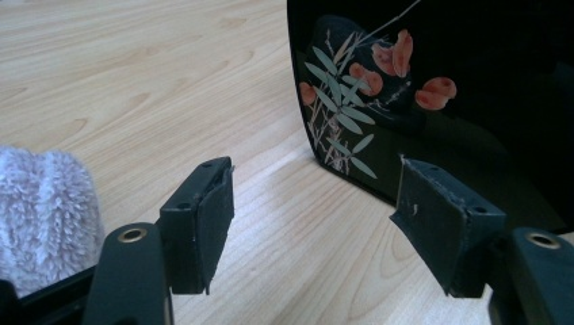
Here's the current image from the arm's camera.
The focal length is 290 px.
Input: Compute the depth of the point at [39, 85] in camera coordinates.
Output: Its depth is about 9.2 in.
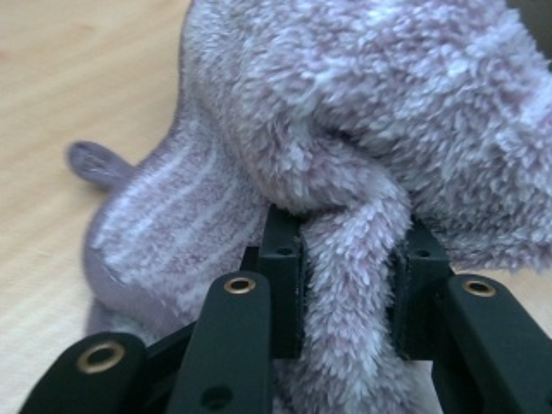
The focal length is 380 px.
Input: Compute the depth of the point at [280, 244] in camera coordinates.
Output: Its depth is about 3.2 in.
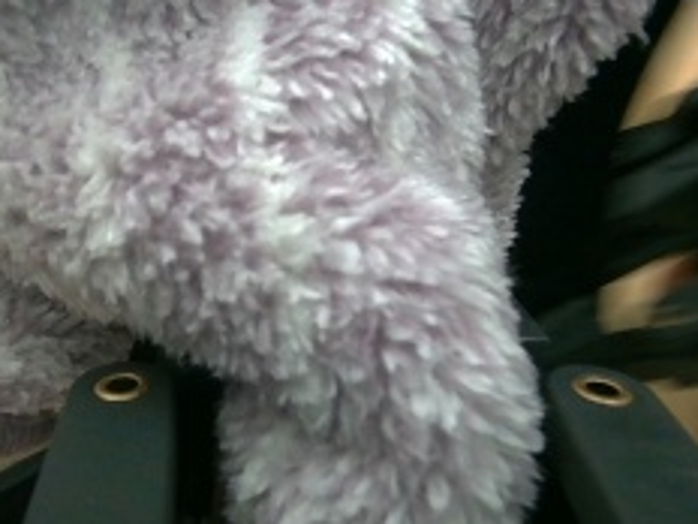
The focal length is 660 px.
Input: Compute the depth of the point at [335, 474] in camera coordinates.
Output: Its depth is about 2.6 in.
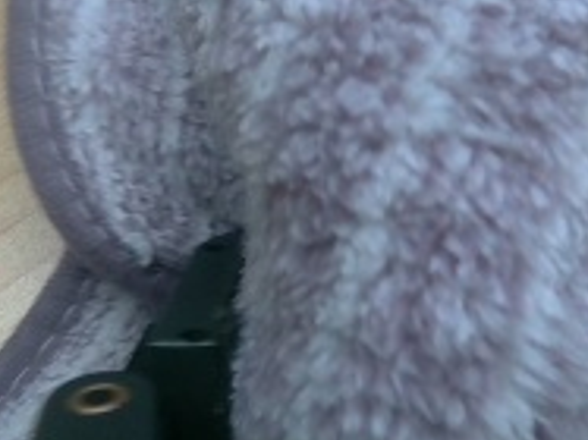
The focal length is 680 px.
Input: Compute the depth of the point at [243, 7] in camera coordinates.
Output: Its depth is about 3.1 in.
